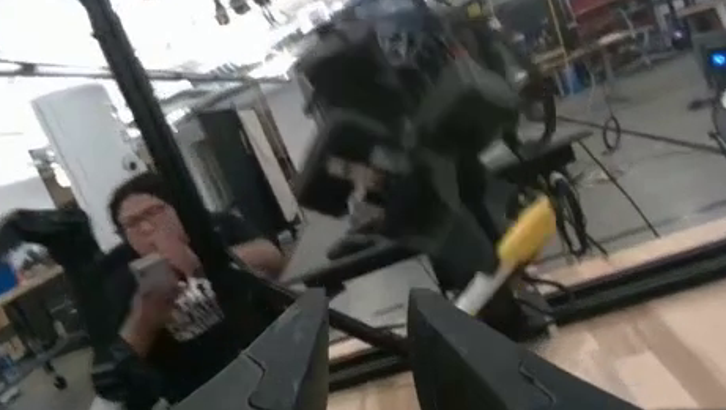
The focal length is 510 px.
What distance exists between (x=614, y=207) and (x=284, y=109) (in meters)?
2.79

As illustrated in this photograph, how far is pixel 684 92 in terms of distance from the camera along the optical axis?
420.5cm

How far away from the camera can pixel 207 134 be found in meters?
3.96

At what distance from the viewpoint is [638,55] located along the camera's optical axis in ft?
14.34

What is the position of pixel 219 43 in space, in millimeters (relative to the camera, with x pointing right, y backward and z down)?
(-1261, -4409, -1410)

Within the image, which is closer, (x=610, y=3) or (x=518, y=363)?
(x=518, y=363)

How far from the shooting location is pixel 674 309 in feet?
2.16

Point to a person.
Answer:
[153, 272]

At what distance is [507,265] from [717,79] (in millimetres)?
4396

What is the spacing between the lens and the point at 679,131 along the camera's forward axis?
153.19 inches

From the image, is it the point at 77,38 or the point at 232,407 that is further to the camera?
the point at 77,38

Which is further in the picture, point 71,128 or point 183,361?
point 71,128

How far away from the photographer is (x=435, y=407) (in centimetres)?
8.8

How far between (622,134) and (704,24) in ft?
3.27

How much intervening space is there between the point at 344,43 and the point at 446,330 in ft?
1.00

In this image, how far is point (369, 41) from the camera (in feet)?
1.18

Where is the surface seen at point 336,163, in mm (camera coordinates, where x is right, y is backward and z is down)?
(-17, -309, -25)

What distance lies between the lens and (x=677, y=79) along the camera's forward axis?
4258 mm
